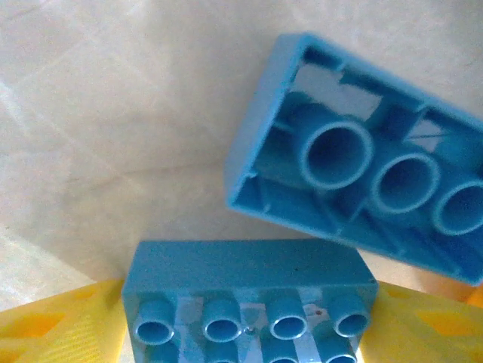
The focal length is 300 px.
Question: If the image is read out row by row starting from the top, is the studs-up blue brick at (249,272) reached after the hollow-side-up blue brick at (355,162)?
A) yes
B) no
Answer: A)

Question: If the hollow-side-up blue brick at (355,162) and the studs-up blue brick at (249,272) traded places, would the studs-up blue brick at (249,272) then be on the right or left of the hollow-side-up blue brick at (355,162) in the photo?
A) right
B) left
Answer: A)

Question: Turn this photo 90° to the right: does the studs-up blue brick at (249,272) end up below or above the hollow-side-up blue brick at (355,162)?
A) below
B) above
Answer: B)

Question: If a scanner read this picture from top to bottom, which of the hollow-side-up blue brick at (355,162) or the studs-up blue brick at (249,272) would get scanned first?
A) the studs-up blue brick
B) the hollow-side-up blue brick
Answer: B)

